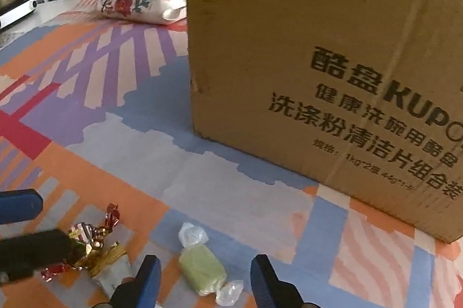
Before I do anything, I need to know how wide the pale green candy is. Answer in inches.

Roughly 0.7 in

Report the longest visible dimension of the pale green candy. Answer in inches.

Roughly 1.0 in

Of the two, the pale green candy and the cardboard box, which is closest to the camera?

The cardboard box

